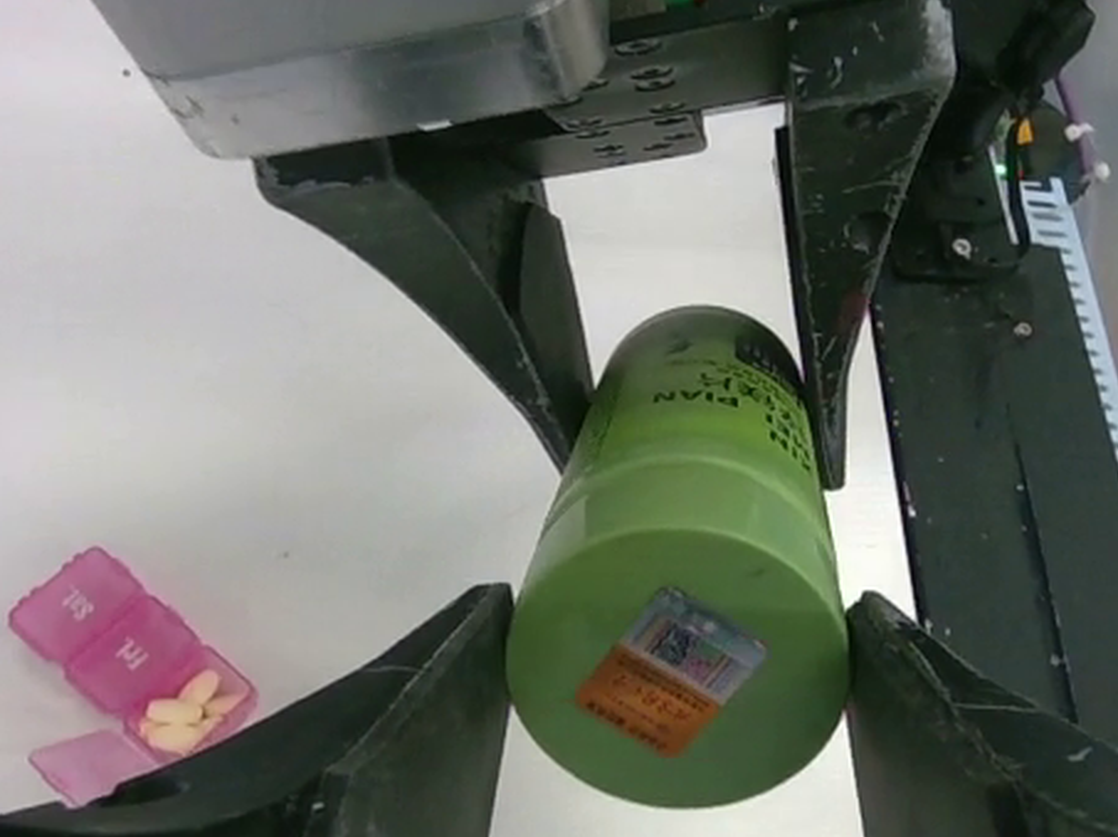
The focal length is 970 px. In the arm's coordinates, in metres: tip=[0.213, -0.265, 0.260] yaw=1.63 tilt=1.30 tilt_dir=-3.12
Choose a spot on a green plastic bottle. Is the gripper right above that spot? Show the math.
Green plastic bottle: pixel (679, 667)
Going straight down, the gripper lands at: (672, 607)
Gap right in the picture ≈ 0.000 m
Gap up in the picture ≈ -0.012 m
Picture right, in the arm's axes = (cos(yaw), sin(yaw)) = (cos(1.63), sin(1.63)) = (-0.059, 0.998)
Picture up, in the arm's axes = (-sin(yaw), cos(yaw)) = (-0.998, -0.059)
Move = gap right × picture right + gap up × picture up = 0.000 × (-0.059, 0.998) + (-0.012) × (-0.998, -0.059) = (0.012, 0.001) m
Target = tip + move = (0.213, -0.265) + (0.012, 0.001) = (0.225, -0.264) m
Length of the move = √(0.012² + 0.001²) = 0.012 m
Lined up (within 0.02 m)? 0.012 < 0.02, so yes
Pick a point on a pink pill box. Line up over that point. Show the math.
Pink pill box: pixel (119, 643)
Going straight down, the gripper lands at: (672, 607)
Gap right in the picture ≈ -0.170 m
Gap up in the picture ≈ 0.043 m (measured parallel to the ground, though from here the point appears below the landing spot)
Picture right, in the arm's axes = (cos(yaw), sin(yaw)) = (cos(1.63), sin(1.63)) = (-0.059, 0.998)
Picture up, in the arm's axes = (-sin(yaw), cos(yaw)) = (-0.998, -0.059)
Move = gap right × picture right + gap up × picture up = -0.170 × (-0.059, 0.998) + 0.043 × (-0.998, -0.059) = (-0.033, -0.172) m
Target = tip + move = (0.213, -0.265) + (-0.033, -0.172) = (0.180, -0.437) m
Length of the move = √((-0.033)² + (-0.172)²) = 0.175 m
Lined up before moving (within 0.02 m)? 0.175 ≥ 0.02, so no
